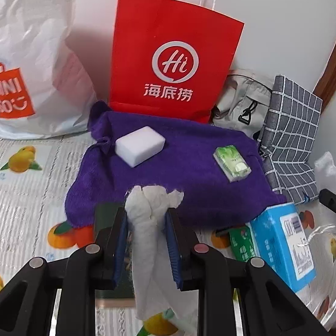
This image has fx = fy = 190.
width of the white sponge located at column 139, row 146?
2.2 inches
Okay, the bed located at column 6, row 198 versus the purple towel located at column 194, row 173: which one's closer to the camera?
The bed
Quick check: how far is the purple towel located at column 194, row 173 from the white glove located at column 148, row 228?
9.9 inches
Tell me which of the white glove located at column 148, row 228 and the white sponge located at column 139, row 146 is more distant from the lens.
The white sponge
